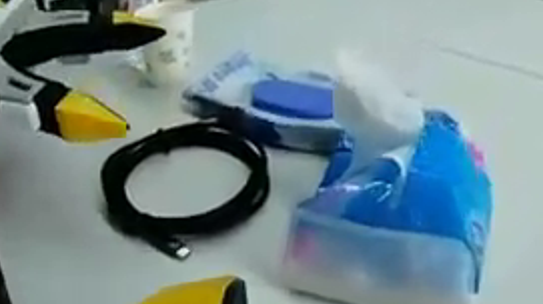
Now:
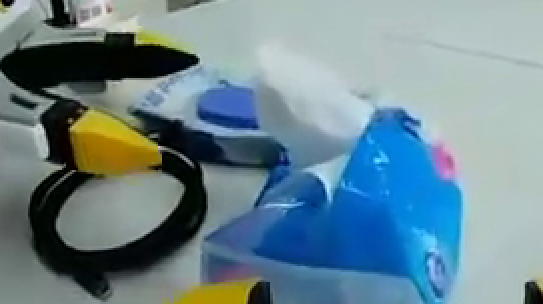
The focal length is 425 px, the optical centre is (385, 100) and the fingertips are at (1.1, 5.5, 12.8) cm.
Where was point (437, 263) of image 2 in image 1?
[479, 231]
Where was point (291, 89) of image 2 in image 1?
[366, 89]
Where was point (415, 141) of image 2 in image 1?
[457, 137]
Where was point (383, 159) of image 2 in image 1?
[435, 149]
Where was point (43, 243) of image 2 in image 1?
[114, 206]
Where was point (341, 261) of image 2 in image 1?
[412, 225]
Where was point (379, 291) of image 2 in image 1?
[437, 249]
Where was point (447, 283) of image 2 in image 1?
[486, 246]
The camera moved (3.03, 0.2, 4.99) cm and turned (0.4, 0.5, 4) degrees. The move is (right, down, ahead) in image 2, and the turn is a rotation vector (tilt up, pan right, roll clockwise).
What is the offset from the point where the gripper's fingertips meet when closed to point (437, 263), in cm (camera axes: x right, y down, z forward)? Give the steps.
Same point in image 1: (479, 231)
Lens distortion: too large to triangulate
Depth: about 14.7 cm
Right of the camera: about 1.9 cm
Down from the camera: about 6.0 cm
Offset = (right, down, depth) - fingertips = (1.9, 6.0, 14.7) - (1.1, 5.5, 12.8) = (0.8, 0.5, 1.9) cm
Between the fingers? no
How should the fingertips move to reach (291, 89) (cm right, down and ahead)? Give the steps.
Same point in image 1: (366, 89)
Lens distortion: small
With the camera's turn undone = (366, 89) rotated by (-0.4, -0.5, -4) degrees = (362, 93)
Parallax in x = 362 - 291 = 71 px
Pixels from centre = 362 - 385 = -23 px
Depth = (focal length * move right - pixels from centre * move ahead) / parallax = (425 * 3.03 - (-23) * 4.99) / 71 = (1287.75 - (-114.77)) / 71 = 1402.52 / 71 = 19.8 cm
Right of the camera = (x - centre x) * depth / focal length = (291 - 385) * 19.8 / 425 = -4.4 cm
Down from the camera = (y - centre y) * depth / focal length = (89 - 100) * 19.8 / 425 = -0.5 cm
Offset = (right, down, depth) - fingertips = (-4.4, -0.5, 19.8) - (1.1, 5.5, 12.8) = (-5.5, -6.0, 7.0) cm
Between the fingers? no
